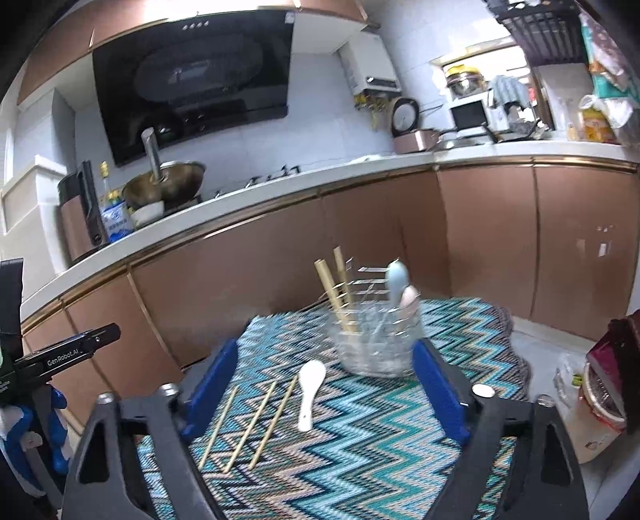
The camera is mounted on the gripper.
The image puts the point at (240, 127) at a depth of 102.5 centimeters.
The Euclidean distance from the point at (296, 349) to the point at (240, 127) measures 109.5 centimeters.
Relative to the point at (209, 207), the point at (393, 129) is further back by 80.2 centimeters.
The camera sees the point at (376, 124) at a depth of 138.7 centimeters.
Seen from the camera, the point at (509, 197) lies at a depth of 69.9 centimeters.
